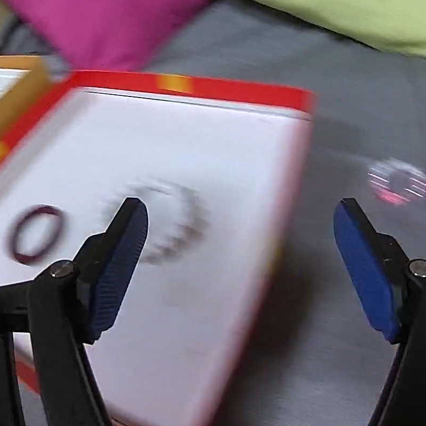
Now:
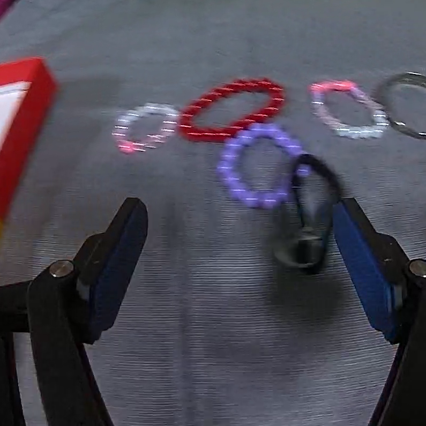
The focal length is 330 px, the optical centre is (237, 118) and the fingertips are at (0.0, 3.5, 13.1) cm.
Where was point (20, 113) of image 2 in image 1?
[303, 144]
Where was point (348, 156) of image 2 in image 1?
out of view
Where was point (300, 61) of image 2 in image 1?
out of view
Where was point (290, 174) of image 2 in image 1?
out of view
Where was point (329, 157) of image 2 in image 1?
out of view
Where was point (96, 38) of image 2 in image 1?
[320, 79]
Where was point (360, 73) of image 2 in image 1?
out of view
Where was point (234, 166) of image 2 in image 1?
out of view
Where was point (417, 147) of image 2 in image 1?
out of view
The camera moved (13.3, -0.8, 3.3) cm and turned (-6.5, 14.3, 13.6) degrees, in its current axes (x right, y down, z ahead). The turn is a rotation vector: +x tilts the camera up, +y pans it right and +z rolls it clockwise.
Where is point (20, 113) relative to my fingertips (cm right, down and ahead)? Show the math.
Same point in image 1: (303, 144)
Lens distortion: too large to triangulate
Depth by eye ≈ 18.9 cm
Right of the camera ≈ -14.8 cm
Down from the camera ≈ -0.3 cm
From the fingertips = (right, down, depth) - fingertips = (-14.8, -0.3, 18.9) - (0.0, 3.5, 13.1) = (-14.8, -3.8, 5.8) cm
Between the fingers? no
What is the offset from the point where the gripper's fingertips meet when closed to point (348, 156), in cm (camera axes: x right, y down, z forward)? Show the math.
Same point in image 1: out of view, so can't triangulate
Depth by eye ≈ 19.0 cm
Right of the camera ≈ 6.6 cm
Down from the camera ≈ 2.3 cm
From the fingertips = (right, down, depth) - fingertips = (6.6, 2.3, 19.0) - (0.0, 3.5, 13.1) = (6.6, -1.2, 5.9) cm
Between the fingers? no
